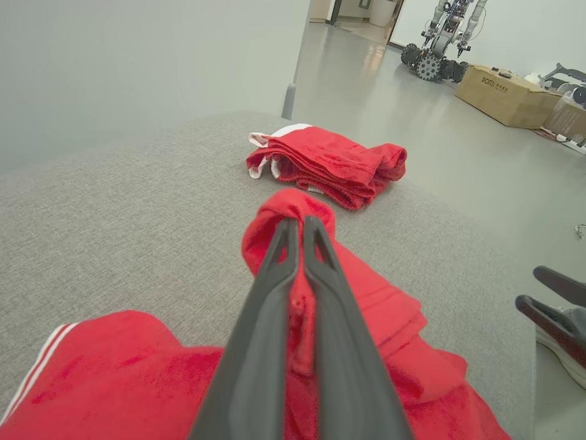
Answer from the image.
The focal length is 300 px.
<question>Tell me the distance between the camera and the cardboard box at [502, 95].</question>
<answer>about 82.3 inches</answer>
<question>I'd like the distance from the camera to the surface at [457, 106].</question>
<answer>about 87.8 inches</answer>
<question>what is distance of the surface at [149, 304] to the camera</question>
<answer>about 7.9 inches</answer>
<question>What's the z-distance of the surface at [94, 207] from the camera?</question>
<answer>about 9.9 inches</answer>
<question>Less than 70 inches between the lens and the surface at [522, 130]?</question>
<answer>no</answer>
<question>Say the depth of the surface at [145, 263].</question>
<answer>about 8.9 inches</answer>
